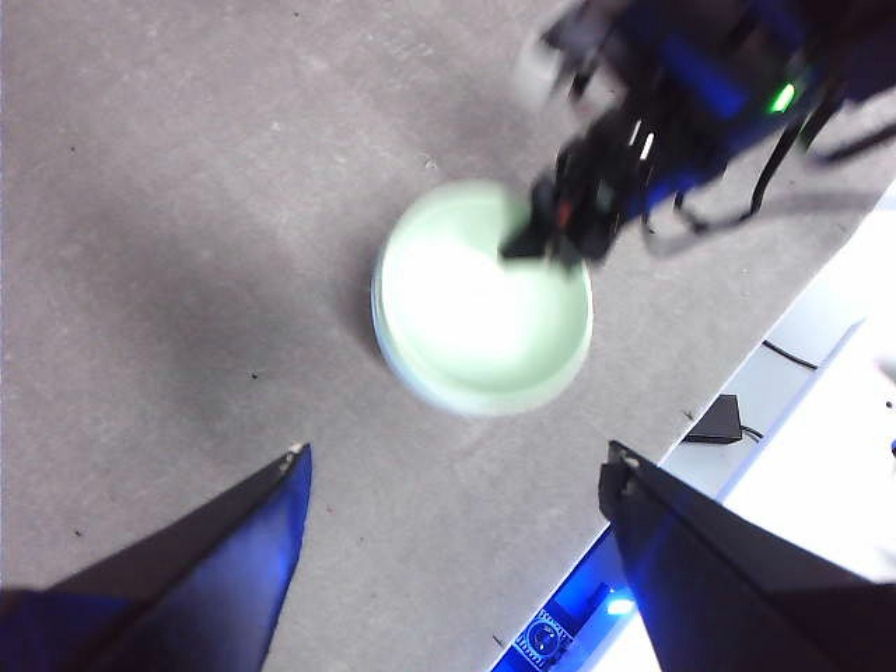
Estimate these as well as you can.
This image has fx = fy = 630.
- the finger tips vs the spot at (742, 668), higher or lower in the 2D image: higher
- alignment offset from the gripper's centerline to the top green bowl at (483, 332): 2 centimetres right, 8 centimetres down
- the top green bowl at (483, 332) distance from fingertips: 31 centimetres
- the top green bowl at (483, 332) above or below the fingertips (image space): above
